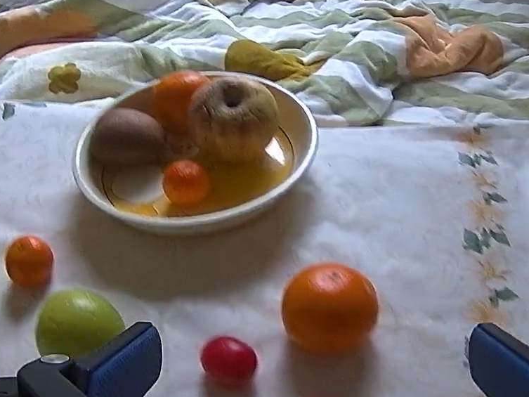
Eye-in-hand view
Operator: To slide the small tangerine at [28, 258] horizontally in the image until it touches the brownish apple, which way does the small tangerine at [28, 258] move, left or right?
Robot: Right.
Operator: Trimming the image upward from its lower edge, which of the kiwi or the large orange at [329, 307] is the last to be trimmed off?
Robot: The kiwi.
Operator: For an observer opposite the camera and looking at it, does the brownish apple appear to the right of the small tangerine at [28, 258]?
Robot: No.
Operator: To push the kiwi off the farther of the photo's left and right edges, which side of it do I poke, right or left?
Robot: Left.
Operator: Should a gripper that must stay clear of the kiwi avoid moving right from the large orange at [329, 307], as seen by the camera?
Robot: No.
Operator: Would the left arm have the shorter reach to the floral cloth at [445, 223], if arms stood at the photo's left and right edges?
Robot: No.
